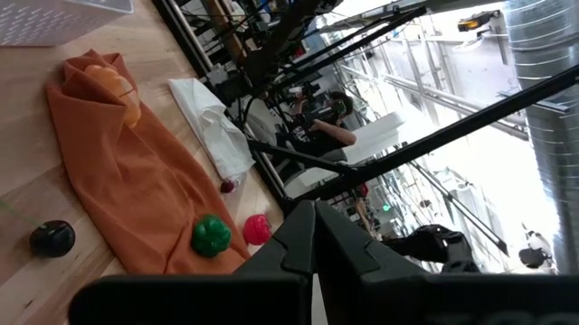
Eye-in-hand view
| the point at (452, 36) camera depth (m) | 3.59 |
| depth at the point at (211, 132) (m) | 0.58 |
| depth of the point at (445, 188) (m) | 4.32 |
